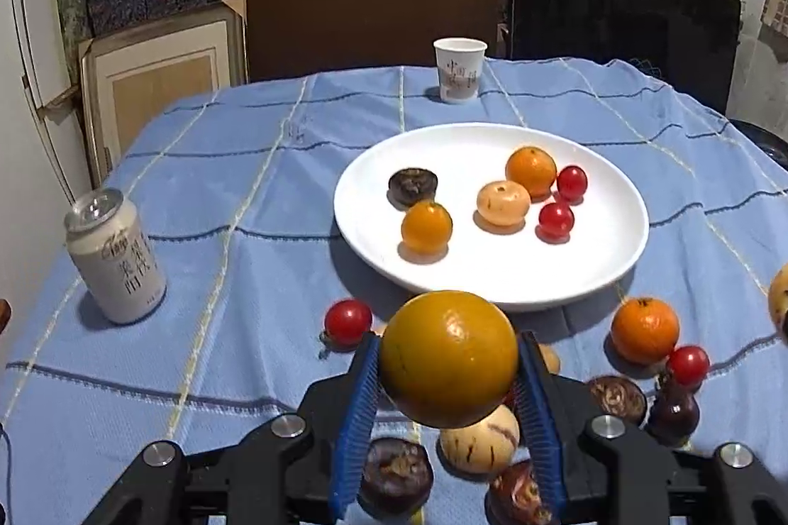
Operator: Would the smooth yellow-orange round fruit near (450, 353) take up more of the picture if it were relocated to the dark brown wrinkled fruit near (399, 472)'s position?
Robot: no
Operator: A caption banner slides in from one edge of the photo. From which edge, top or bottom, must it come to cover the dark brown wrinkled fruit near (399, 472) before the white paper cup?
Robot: bottom
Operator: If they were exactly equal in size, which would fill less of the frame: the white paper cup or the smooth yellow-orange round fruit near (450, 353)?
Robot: the white paper cup
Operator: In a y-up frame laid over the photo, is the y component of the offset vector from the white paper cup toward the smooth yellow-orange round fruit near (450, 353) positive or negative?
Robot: negative
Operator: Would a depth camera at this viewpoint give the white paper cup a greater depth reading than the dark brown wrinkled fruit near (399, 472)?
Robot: yes
